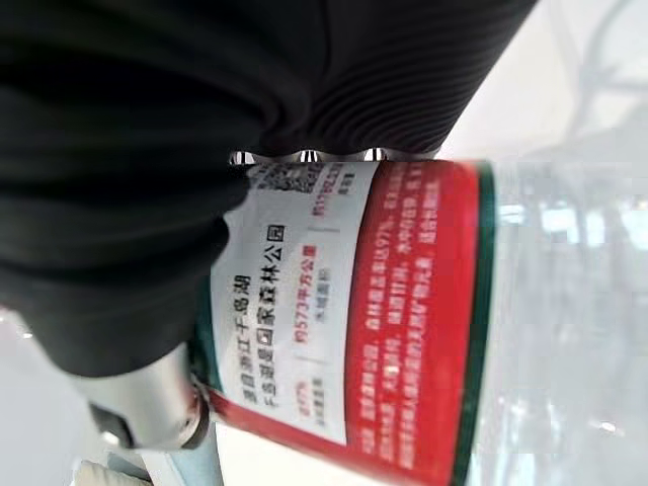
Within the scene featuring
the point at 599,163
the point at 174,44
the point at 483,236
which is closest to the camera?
the point at 174,44

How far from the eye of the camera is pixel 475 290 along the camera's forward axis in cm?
6.0

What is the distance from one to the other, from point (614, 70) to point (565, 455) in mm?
180

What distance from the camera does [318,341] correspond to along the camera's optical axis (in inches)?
2.66

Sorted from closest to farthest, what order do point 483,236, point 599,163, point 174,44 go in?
point 174,44, point 483,236, point 599,163

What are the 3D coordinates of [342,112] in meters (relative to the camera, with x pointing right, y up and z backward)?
(0.006, 0.031, -0.066)

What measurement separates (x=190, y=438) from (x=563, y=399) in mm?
89

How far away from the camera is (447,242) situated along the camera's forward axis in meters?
0.062

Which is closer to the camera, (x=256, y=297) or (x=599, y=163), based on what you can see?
(x=256, y=297)

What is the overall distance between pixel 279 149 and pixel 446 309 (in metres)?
0.054

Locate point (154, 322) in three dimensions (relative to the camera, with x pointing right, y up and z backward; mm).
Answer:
(-33, -13, -62)

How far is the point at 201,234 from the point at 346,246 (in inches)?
1.20

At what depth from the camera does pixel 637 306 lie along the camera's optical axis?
55 mm

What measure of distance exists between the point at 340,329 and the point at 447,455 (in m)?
0.033

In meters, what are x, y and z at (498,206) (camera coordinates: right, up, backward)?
(0.037, 0.010, -0.061)

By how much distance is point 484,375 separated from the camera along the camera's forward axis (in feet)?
0.195

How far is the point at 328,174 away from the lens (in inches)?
2.95

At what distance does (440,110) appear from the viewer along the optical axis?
0.068 meters

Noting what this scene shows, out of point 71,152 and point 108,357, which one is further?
point 108,357

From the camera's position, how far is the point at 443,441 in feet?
0.205

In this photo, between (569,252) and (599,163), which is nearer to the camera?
(569,252)

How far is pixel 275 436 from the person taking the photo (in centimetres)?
7.9

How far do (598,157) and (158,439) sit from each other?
0.212m
